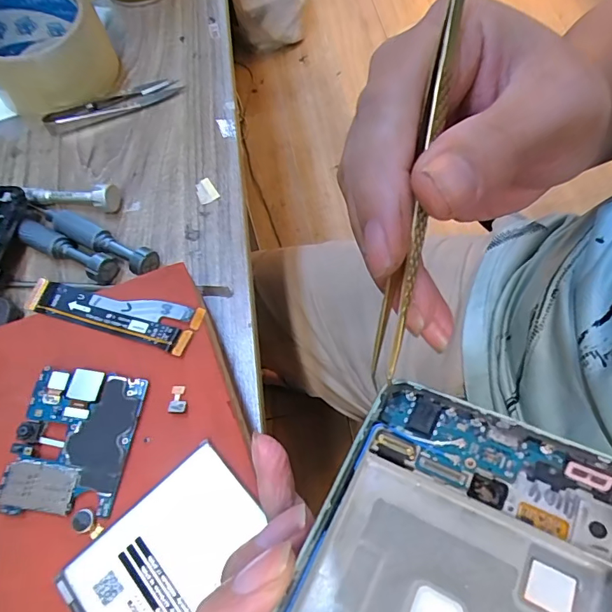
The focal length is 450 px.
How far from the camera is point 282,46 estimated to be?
1568 millimetres

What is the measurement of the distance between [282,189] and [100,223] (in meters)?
1.039

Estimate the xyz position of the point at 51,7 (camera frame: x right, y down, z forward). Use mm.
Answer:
(-202, -237, 361)

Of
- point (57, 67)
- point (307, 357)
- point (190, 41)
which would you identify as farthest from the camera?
point (307, 357)

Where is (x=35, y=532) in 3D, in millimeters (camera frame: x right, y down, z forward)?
(-109, 92, 184)

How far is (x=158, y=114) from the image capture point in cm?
34.3

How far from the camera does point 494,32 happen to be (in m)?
0.146

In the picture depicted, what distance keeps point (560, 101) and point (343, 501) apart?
13.1 cm

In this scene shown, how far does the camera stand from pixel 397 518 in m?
0.123

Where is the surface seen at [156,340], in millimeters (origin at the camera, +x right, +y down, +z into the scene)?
(-72, 17, 220)

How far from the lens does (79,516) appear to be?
18.6cm

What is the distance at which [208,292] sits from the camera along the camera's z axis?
27.4cm

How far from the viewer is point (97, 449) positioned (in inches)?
7.71

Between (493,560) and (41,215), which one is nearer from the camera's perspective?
(493,560)

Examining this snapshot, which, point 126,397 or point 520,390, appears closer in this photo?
point 126,397

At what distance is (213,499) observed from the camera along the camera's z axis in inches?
7.28

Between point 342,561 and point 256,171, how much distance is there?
1269mm

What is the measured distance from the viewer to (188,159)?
322mm

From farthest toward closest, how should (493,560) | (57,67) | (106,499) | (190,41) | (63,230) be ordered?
(190,41), (57,67), (63,230), (106,499), (493,560)

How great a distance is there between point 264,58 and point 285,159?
438mm

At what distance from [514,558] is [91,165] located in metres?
0.341

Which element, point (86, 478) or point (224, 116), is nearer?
point (86, 478)
